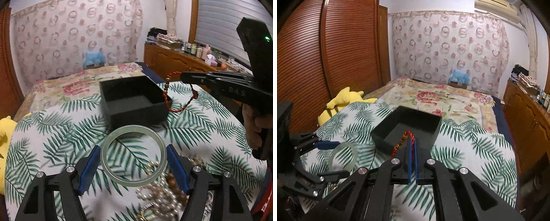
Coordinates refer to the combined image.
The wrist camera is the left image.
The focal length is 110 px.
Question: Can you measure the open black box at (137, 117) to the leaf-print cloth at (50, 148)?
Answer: About 7.5 inches.

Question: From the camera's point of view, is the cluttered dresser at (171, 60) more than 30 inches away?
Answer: Yes

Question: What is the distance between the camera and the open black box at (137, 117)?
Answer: Somewhere near 8.2 inches.

